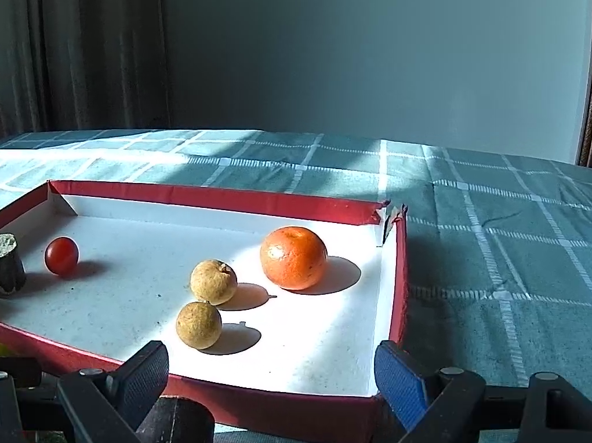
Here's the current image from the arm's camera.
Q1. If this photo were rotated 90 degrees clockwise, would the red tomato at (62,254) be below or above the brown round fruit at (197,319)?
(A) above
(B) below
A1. (A)

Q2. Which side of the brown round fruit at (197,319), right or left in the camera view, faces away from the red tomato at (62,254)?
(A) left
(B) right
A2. (B)

